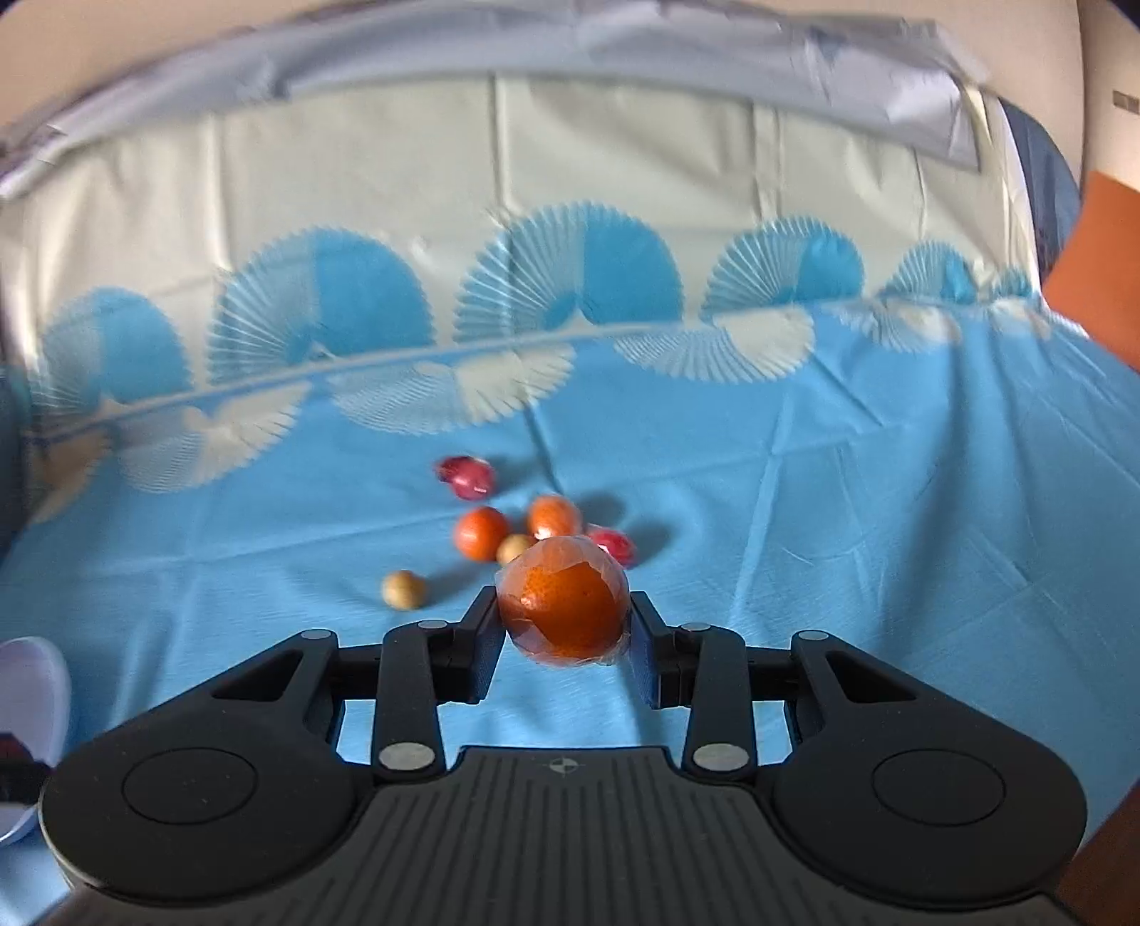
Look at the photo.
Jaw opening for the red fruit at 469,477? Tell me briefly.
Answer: 3.3 cm or so.
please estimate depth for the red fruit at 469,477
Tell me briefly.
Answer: About 38.5 cm from the camera.
